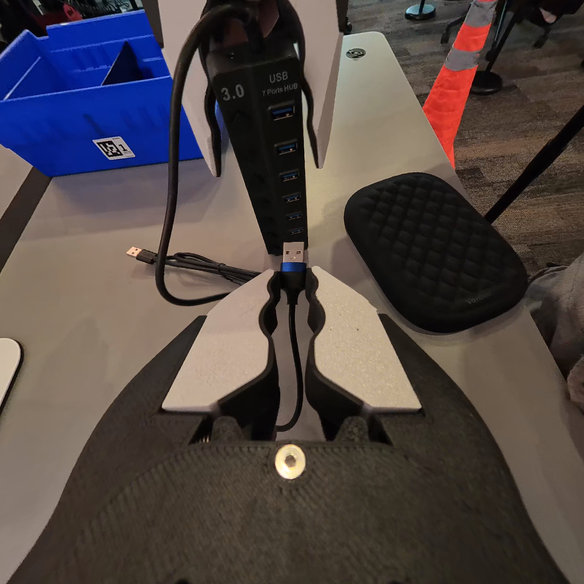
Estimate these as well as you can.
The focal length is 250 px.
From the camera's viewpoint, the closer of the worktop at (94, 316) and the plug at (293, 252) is the plug.
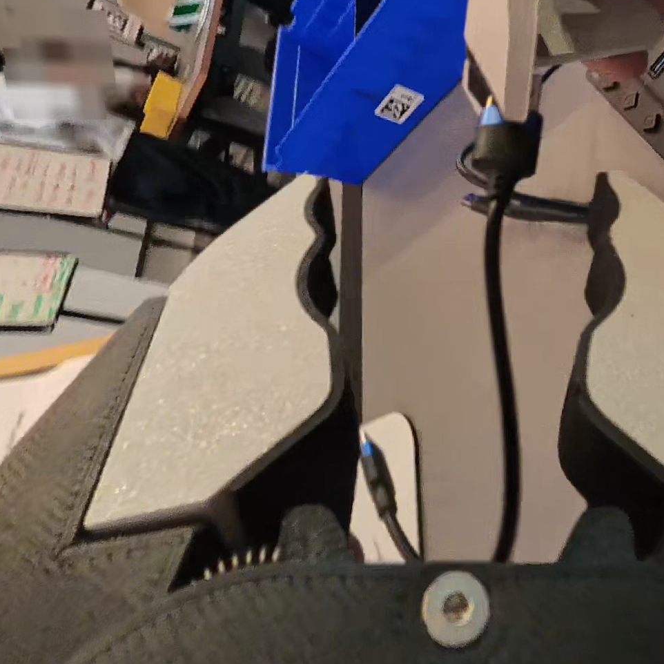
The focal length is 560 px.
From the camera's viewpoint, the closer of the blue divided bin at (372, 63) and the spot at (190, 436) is the spot at (190, 436).
